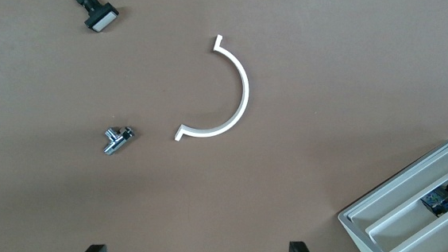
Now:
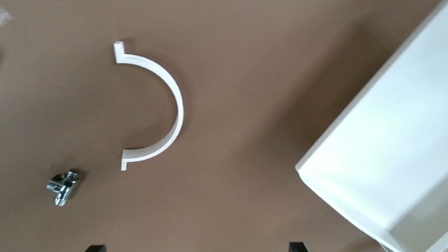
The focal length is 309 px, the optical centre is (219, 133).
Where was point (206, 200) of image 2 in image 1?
[229, 199]
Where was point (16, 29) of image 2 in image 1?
[149, 0]
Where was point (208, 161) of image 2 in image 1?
[245, 162]
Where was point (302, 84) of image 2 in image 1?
[340, 122]
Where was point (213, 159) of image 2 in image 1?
[249, 161]
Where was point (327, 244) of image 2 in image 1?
out of view
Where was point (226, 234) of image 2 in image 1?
[233, 242]
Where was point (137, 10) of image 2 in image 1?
[241, 20]
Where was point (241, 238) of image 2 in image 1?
[244, 251]
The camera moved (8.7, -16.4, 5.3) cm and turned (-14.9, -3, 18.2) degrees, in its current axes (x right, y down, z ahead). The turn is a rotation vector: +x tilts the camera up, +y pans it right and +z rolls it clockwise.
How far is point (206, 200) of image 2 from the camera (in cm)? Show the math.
Match in image 1: (229, 199)
Lens distortion: small
Corrected for the turn = (229, 199) rotated by (14.9, 3, -18.2) degrees = (252, 110)
Parallax in y = 110 − 200 = -90 px
Pixels from centre = 110 − 133 = -23 px
Depth = (focal length × move down − pixels from centre × move ahead) ÷ parallax = (309 × (-16.4) − (-23) × 5.3) ÷ (-90) = (-5067.6 − (-121.9)) ÷ (-90) = -4945.7 ÷ (-90) = 55.0 cm
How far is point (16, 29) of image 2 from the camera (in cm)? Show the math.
Match in image 1: (149, 0)
Lens distortion: small
Corrected for the turn = (149, 0) rotated by (14.9, 3, -18.2) degrees = (100, -73)
Parallax in y = -73 − 29 = -102 px
Pixels from centre = -73 − 133 = -206 px
Depth = (focal length × move down − pixels from centre × move ahead) ÷ parallax = (309 × (-16.4) − (-206) × 5.3) ÷ (-102) = (-5067.6 − (-1091.8)) ÷ (-102) = -3975.8 ÷ (-102) = 39.0 cm
